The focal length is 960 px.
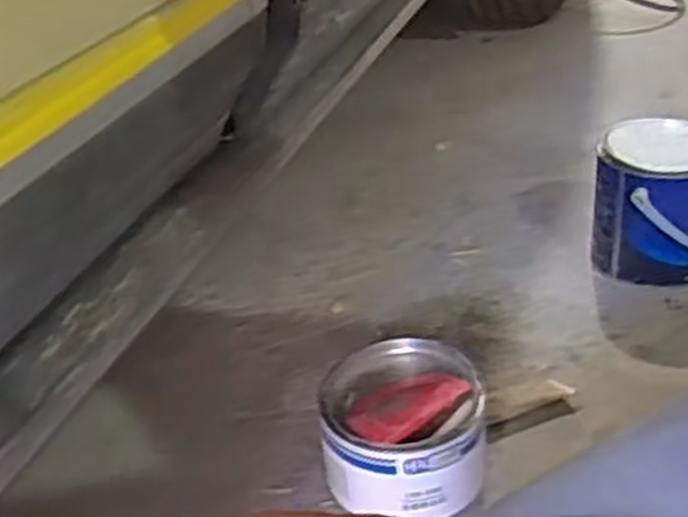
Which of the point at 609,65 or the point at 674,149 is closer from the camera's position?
the point at 674,149

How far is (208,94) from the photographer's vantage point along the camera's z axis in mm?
624

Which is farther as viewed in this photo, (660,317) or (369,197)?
(369,197)

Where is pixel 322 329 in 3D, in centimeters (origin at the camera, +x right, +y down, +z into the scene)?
(-2.5, 8.2, 111.9)

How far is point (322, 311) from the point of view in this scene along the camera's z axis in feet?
3.781

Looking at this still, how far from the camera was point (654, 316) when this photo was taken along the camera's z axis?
3.547 ft

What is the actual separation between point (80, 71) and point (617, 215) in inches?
31.11

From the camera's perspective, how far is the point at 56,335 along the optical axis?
1.769 feet

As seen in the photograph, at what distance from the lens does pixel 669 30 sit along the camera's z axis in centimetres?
188.6

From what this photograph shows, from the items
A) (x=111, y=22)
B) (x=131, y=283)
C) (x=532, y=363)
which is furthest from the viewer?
(x=532, y=363)

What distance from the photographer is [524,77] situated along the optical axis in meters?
1.739

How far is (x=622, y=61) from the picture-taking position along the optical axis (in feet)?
5.849

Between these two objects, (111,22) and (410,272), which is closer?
(111,22)

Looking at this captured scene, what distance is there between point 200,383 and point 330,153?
1.789 feet

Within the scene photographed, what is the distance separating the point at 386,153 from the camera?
1486 millimetres

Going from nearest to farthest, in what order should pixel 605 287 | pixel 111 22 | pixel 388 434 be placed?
pixel 111 22, pixel 388 434, pixel 605 287

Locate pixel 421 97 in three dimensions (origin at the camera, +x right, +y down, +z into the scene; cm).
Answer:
(13.5, -28.0, 168.1)

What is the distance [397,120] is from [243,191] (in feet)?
3.040

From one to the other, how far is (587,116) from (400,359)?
801mm

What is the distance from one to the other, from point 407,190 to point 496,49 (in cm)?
63.5

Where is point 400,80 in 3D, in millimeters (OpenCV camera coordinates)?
(103, -323, 1750)

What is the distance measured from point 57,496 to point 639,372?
1.933ft

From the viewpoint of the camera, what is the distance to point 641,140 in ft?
3.666
